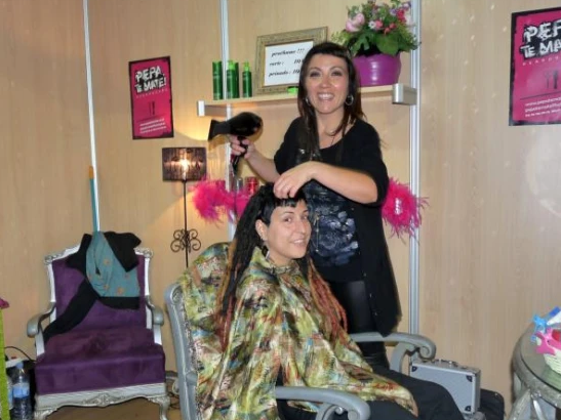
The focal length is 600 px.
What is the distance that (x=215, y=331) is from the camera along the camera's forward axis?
1858mm

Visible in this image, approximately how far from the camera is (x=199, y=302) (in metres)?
1.88

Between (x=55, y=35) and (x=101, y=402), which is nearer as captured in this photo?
(x=101, y=402)

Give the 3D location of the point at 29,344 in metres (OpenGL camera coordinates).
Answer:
(-1.46, -0.78, -3.38)

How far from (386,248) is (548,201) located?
773 mm

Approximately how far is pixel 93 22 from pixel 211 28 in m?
0.92

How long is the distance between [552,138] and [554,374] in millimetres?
1328

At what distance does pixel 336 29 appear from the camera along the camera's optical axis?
2906 millimetres

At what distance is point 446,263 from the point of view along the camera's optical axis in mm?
2744

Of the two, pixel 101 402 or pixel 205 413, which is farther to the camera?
pixel 101 402

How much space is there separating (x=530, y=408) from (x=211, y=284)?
0.98m

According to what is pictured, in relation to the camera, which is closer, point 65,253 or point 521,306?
point 521,306

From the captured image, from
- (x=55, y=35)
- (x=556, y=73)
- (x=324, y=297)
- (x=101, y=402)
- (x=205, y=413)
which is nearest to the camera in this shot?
(x=205, y=413)

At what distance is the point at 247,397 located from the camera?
1.67 metres

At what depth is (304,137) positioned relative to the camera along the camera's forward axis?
2260mm

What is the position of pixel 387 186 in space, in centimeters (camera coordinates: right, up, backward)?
(35, 8, -199)

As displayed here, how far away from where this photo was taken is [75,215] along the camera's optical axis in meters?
3.69

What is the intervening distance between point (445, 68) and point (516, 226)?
0.75 meters

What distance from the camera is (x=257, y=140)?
3.18 metres

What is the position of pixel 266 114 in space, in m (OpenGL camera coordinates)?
(-0.08, 0.50, -3.14)

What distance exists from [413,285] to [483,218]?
447 millimetres

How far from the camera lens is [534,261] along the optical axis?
2547 millimetres

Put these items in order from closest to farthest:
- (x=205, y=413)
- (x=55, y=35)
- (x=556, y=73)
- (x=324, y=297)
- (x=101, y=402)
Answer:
(x=205, y=413) < (x=324, y=297) < (x=556, y=73) < (x=101, y=402) < (x=55, y=35)
